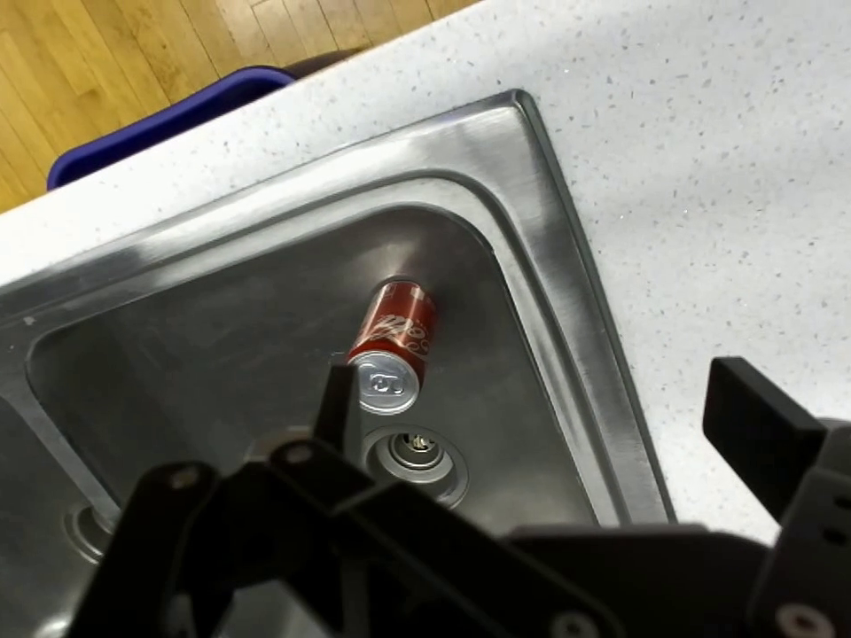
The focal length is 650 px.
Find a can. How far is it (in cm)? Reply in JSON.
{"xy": [388, 353], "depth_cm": 43.2}
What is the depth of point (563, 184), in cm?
33.6
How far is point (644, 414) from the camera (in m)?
0.398
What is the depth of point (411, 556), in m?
0.083
